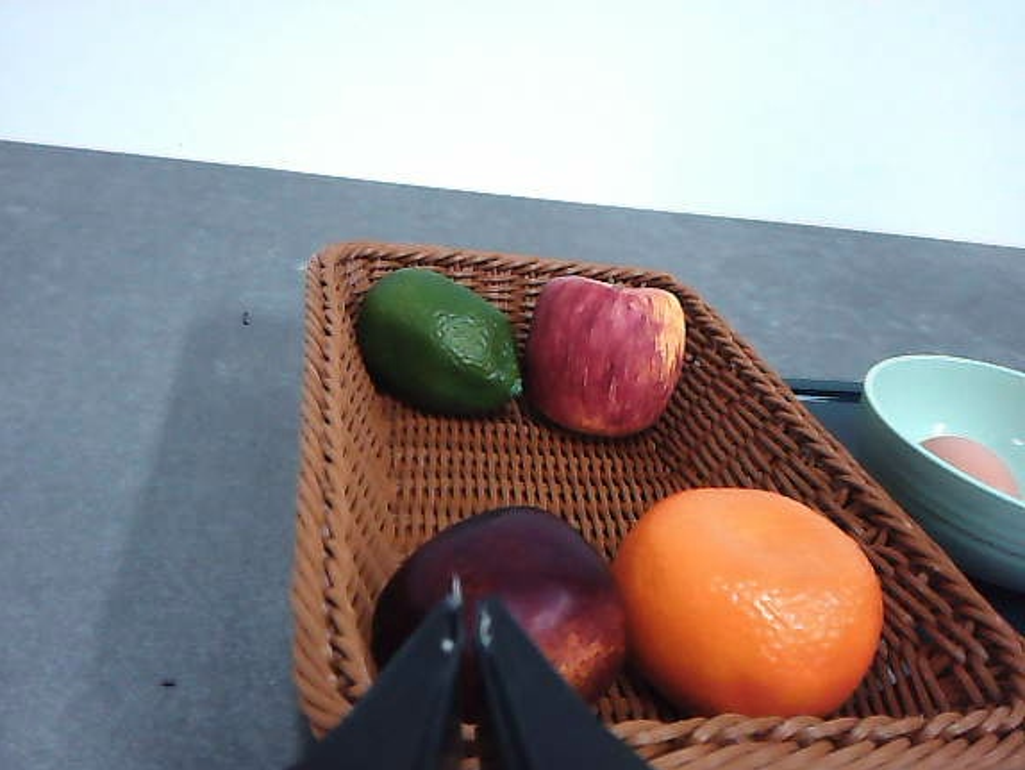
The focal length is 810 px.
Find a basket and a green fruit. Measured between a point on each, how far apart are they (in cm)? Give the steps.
Basket: pixel (391, 472), depth ~ 33.1 cm
Green fruit: pixel (440, 349), depth ~ 34.8 cm
Difference in the image plane ~ 5.5 cm
Depth difference = 34.8 - 33.1 = 1.7 cm
Straight-line distance = sqrt(difference in the image plane**2 + depth difference**2) = sqrt(5.5**2 + 1.7**2) = 5.8 cm
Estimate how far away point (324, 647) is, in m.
0.182
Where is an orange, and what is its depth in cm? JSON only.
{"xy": [752, 599], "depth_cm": 21.7}
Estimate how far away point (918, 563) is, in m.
0.253
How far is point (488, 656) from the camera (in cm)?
10.4
